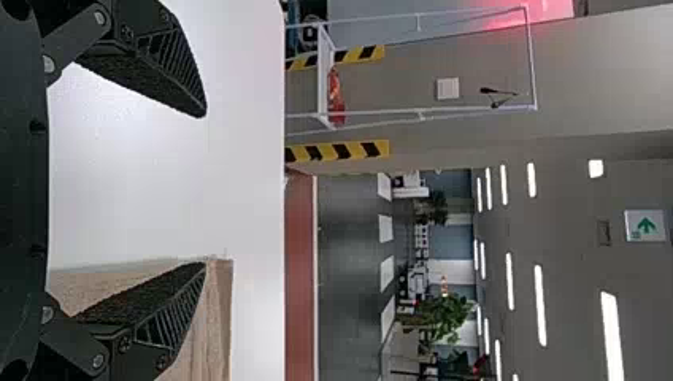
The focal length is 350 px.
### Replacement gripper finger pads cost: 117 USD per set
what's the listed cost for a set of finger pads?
117 USD

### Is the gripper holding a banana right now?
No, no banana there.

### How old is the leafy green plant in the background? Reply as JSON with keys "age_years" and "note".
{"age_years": null, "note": "can't tell the plant's age from a photo"}

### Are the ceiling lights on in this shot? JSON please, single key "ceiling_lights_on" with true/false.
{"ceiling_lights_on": true}

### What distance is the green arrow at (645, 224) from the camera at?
Close to 8.1 ft.

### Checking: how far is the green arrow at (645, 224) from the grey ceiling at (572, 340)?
About 9.0 ft.

